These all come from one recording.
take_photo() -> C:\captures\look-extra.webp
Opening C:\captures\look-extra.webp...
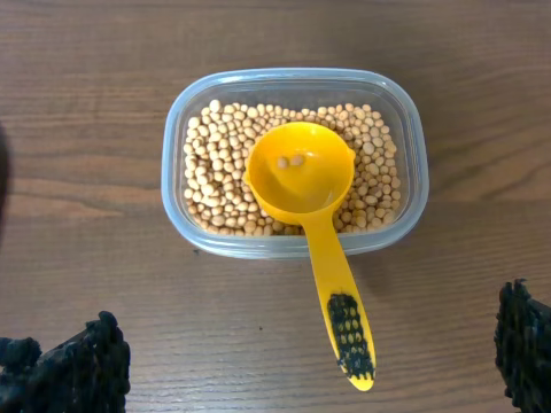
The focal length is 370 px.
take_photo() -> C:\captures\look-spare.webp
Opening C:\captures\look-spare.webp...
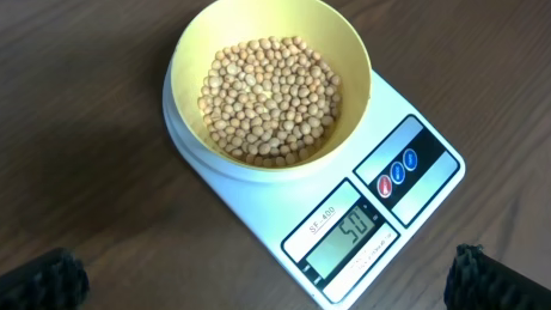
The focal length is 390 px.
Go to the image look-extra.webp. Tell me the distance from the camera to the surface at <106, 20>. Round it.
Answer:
roughly 35cm
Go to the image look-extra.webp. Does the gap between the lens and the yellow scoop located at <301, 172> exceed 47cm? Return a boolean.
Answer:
false
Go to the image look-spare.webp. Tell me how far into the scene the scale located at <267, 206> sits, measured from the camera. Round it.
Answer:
roughly 27cm
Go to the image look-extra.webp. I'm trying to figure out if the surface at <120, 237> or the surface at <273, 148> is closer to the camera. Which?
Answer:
the surface at <273, 148>
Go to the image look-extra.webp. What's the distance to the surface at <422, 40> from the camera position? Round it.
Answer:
roughly 34cm
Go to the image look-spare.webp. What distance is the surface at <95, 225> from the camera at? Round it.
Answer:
roughly 28cm
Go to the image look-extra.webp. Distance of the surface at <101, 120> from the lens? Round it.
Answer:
roughly 32cm
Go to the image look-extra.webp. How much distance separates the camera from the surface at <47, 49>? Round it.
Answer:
roughly 34cm
